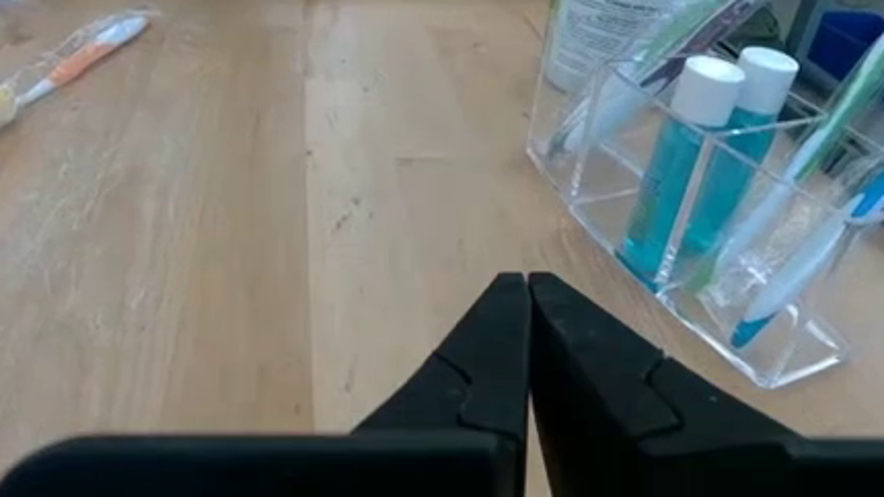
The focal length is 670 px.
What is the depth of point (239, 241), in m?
0.289
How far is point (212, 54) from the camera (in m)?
0.447
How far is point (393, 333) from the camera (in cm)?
25.3
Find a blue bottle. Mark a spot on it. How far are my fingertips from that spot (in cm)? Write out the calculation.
Where the fingertips would meet: at (524, 298), depth ≈ 10.9 cm
Blue bottle: at (710, 81), depth ≈ 24.5 cm
Forward = object depth − fingertip depth = 24.5 − 10.9 = 13.6 cm
Right of the fingertips ≈ 8.1 cm
Down from the fingertips ≈ -5.6 cm
Distance = √(forward² + right² + down²) = √(13.6² + 8.1² + (-5.6)²) = 16.8 cm
